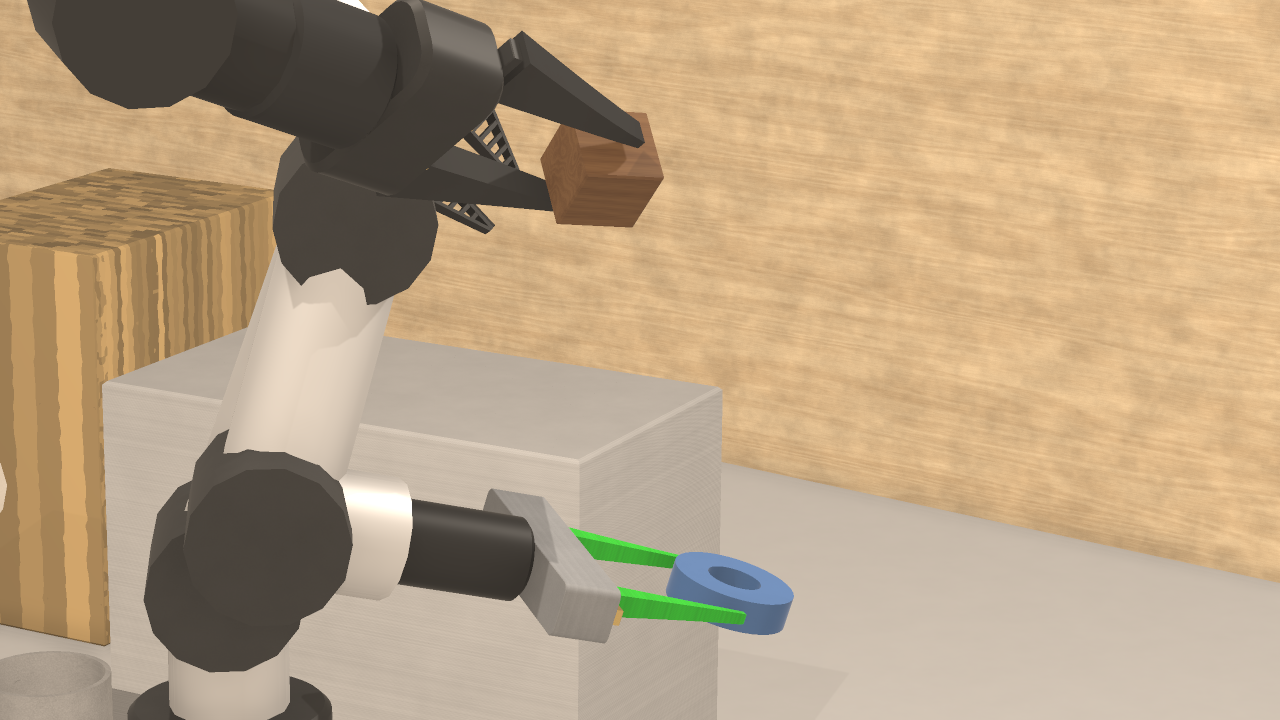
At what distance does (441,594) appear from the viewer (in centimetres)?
349.0

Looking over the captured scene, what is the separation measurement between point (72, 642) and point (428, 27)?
301.9 cm

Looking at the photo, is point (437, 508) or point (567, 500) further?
point (567, 500)

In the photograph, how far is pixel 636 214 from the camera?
66.27 inches

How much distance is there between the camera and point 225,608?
1.765 meters

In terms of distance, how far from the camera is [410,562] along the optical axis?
5.959ft

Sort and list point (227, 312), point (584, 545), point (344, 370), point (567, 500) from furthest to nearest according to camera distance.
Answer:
point (227, 312) → point (567, 500) → point (584, 545) → point (344, 370)

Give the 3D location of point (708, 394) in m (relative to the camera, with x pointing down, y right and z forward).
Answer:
(0.038, 0.075, 3.622)

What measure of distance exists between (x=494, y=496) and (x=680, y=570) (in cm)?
11.5

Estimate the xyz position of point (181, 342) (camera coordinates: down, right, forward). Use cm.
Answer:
(-2.4, -61.8, 449.0)

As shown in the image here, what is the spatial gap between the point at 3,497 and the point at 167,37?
522 millimetres

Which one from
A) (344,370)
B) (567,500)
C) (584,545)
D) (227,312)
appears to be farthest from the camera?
(227,312)

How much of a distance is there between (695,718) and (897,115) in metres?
1.499

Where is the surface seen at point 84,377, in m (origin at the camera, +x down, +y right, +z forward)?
(0.023, -0.724, 4.339)

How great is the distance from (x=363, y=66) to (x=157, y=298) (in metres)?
2.939

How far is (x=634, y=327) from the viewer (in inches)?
209.56

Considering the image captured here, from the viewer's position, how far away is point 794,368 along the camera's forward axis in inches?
202.96

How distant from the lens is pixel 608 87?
5254 mm

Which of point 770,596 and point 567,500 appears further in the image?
point 567,500

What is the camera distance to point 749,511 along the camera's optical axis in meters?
5.030

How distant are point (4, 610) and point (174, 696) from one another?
8.798ft

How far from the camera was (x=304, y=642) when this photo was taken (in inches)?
141.32

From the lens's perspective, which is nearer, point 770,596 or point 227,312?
point 770,596
